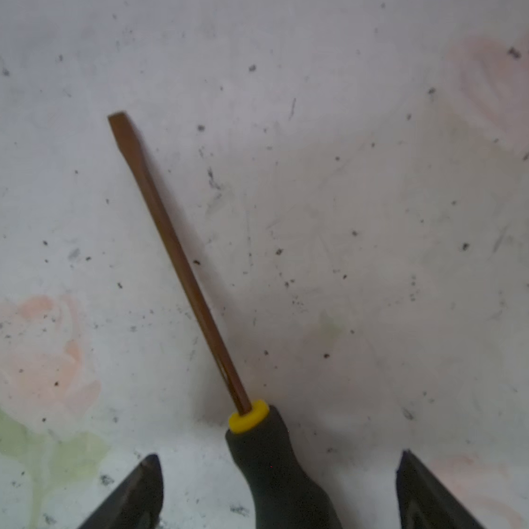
Input: How far should the hand move laterally to line up with the screwdriver near (299, 526)? Report lengths in centimetres. Tell me briefly.
Output: For the screwdriver near (299, 526): 0.5 centimetres right.
Input: Report the screwdriver near (299, 526)'s offset above or below the gripper's aim line in the end effector's frame. Report lengths in centimetres. Tell me briefly.
Output: Around 1.5 centimetres down, I think.
Input: Estimate depth: the screwdriver near (299, 526). Report lengths in centimetres. Answer in a sentence.
Output: Its depth is about 9.5 centimetres.
